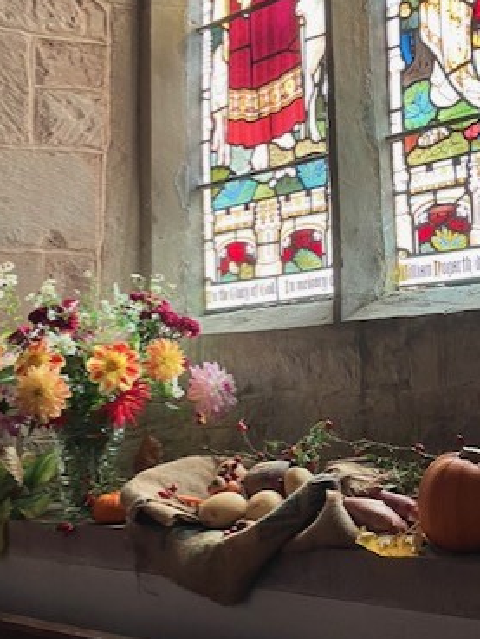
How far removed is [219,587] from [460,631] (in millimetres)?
509

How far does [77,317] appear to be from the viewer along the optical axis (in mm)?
2662

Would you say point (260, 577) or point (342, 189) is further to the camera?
point (342, 189)

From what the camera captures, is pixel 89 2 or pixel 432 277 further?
pixel 89 2

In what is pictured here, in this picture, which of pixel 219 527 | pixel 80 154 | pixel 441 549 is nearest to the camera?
pixel 441 549

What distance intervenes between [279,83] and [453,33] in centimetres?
60

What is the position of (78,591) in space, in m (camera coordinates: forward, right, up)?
(2.46, -0.37, -0.63)

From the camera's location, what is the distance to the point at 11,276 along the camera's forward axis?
2.85 metres

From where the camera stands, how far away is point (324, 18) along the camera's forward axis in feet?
9.81

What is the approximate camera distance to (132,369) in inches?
101

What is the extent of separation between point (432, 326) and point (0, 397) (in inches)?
41.7

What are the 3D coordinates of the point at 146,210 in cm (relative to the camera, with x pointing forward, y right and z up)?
(330, -29, 34)

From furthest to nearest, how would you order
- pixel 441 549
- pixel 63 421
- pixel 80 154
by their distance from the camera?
pixel 80 154
pixel 63 421
pixel 441 549

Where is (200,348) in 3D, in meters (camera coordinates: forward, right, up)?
(3.07, -0.12, -0.09)

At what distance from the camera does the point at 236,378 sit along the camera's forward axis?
2968mm

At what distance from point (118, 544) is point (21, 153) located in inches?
51.1

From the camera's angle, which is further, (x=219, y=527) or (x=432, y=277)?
(x=432, y=277)

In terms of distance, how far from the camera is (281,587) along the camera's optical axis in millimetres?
1978

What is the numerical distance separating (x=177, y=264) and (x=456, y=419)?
1135mm

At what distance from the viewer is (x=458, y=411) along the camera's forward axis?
2.49 metres

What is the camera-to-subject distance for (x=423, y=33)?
2.83 metres

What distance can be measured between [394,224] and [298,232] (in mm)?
314

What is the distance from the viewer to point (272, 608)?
1.99m
